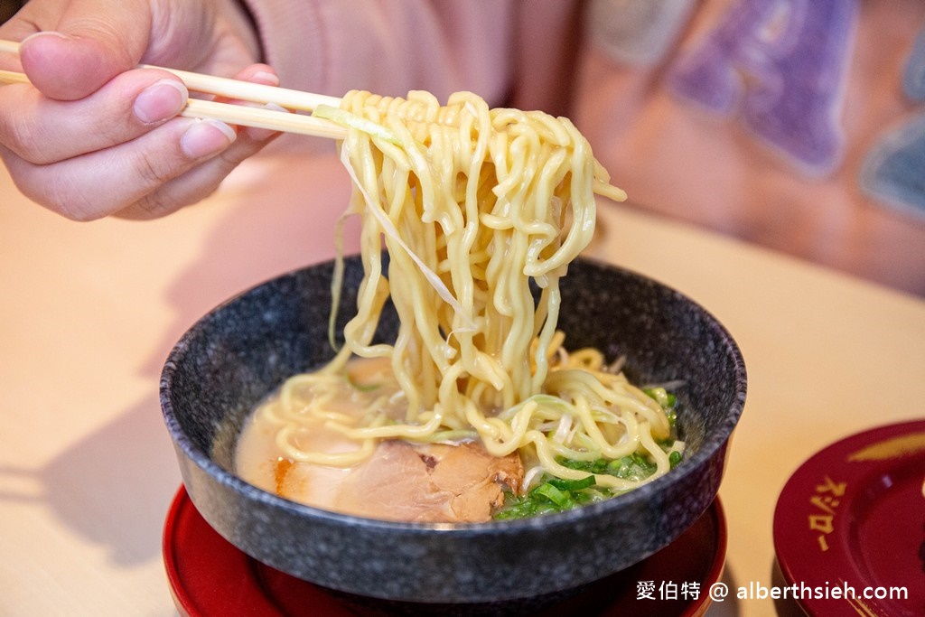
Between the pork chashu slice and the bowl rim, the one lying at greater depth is the pork chashu slice.
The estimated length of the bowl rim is 144 millimetres.
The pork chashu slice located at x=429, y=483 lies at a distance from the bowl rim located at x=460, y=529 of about 74 millimetres.
